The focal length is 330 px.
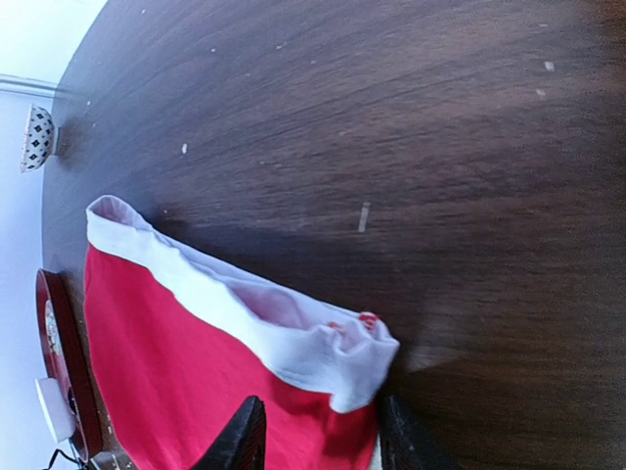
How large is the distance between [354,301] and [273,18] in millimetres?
120

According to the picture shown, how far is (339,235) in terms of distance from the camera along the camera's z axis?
105mm

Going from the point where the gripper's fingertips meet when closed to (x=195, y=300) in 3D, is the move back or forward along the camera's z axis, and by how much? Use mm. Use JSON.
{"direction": "forward", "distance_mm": 29}

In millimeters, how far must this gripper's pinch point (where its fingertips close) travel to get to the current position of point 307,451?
26

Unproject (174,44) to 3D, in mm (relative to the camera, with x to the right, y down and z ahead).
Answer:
(-90, -119, 174)

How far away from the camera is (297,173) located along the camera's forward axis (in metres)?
0.11

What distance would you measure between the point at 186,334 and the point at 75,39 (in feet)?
1.86

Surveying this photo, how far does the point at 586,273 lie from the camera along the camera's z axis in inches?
2.46

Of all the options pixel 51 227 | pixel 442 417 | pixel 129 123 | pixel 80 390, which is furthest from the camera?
pixel 51 227

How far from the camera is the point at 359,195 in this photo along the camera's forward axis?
0.10 meters

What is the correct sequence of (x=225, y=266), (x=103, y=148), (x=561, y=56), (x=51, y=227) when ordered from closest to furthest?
(x=561, y=56) < (x=225, y=266) < (x=103, y=148) < (x=51, y=227)

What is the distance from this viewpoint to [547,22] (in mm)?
63

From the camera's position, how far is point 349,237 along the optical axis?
10.3 centimetres

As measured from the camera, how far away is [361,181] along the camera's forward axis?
0.10 m

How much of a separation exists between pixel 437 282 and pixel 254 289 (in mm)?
58

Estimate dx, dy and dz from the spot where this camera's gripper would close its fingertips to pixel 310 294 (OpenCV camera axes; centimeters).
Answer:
(-0.4, -3.4, 1.9)

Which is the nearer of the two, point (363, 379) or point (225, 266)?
point (363, 379)

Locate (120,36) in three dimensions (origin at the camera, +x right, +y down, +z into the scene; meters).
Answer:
(-0.193, -0.192, 0.247)

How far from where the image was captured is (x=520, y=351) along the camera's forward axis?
72mm

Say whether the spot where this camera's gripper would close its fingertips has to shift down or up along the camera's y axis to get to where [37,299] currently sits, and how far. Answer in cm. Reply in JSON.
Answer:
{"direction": "down", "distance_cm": 6.1}

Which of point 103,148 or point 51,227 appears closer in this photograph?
point 103,148

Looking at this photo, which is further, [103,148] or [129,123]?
[103,148]

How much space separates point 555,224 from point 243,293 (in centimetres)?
9.5

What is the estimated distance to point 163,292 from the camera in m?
0.15

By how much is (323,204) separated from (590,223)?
8.0 cm

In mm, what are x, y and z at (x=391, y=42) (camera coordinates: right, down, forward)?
(24, -60, 92)

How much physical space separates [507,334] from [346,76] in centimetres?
9.2
